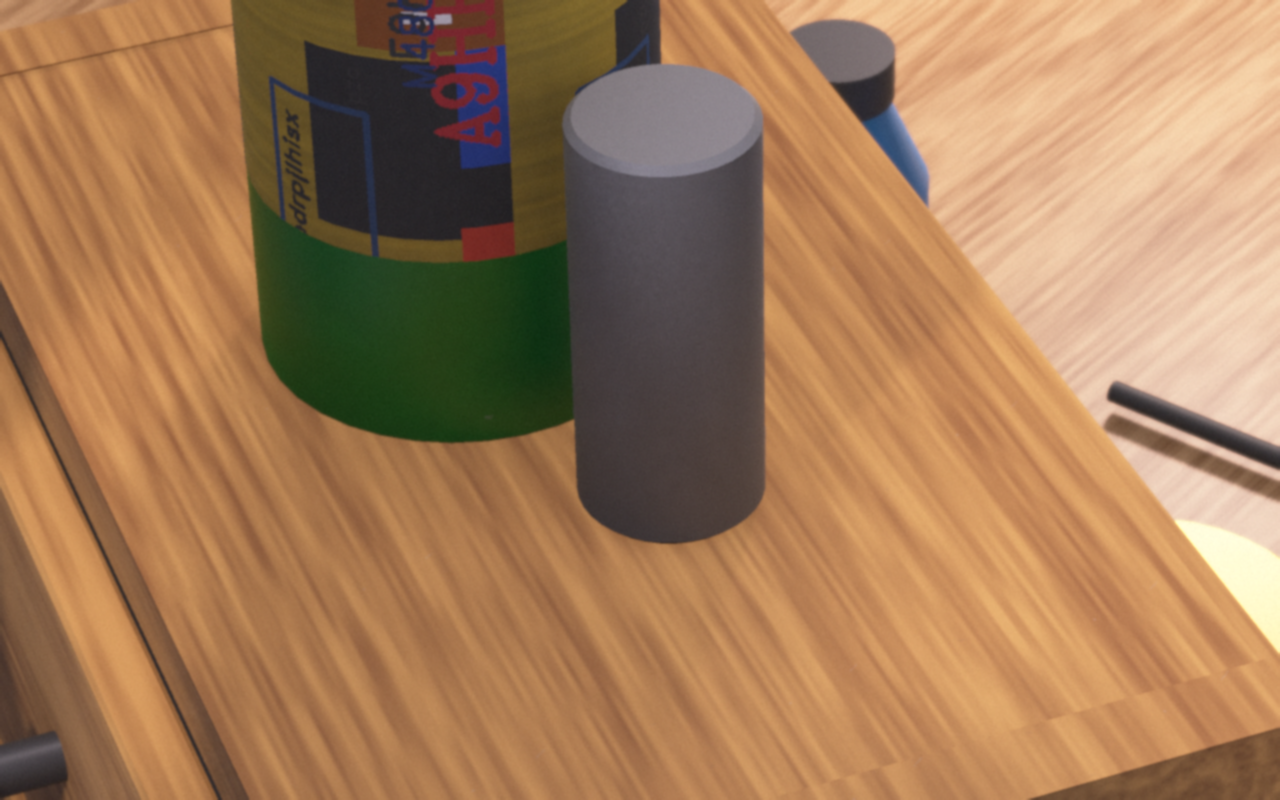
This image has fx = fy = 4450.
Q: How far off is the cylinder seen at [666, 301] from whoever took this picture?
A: approximately 74.7 centimeters
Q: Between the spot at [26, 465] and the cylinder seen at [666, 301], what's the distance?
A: approximately 14.9 centimeters
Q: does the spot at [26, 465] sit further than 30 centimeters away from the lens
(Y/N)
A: Y
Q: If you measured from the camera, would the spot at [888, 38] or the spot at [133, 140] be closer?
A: the spot at [133, 140]
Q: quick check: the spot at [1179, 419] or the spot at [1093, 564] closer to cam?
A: the spot at [1093, 564]
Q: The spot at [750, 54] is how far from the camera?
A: approximately 90.6 centimeters
